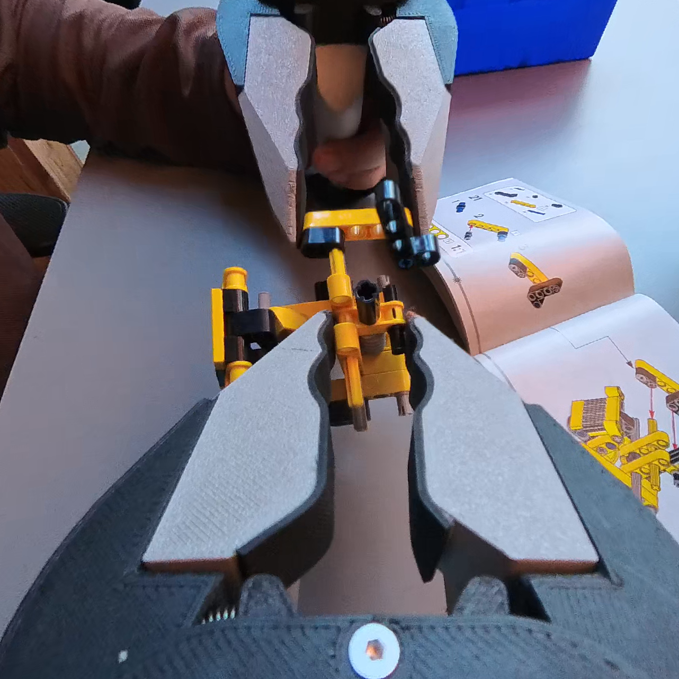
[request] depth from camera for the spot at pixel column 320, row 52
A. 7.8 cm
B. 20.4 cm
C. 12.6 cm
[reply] B
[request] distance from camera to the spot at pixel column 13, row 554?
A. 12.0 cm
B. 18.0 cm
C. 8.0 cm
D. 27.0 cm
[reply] B
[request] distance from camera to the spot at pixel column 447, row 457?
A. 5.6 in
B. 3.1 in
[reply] B
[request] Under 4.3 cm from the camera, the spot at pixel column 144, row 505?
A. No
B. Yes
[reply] A
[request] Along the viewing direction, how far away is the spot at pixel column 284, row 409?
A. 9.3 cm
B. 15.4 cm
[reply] A
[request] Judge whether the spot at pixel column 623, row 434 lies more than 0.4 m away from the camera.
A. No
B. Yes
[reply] A
